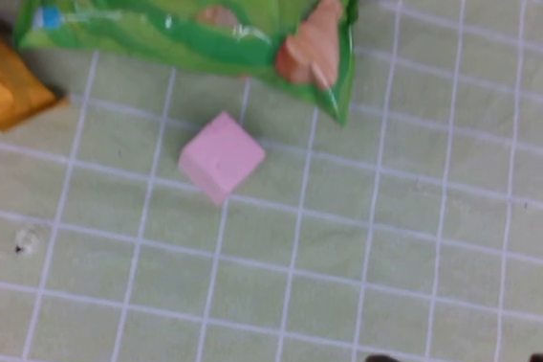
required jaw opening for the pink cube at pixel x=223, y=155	4.4 cm
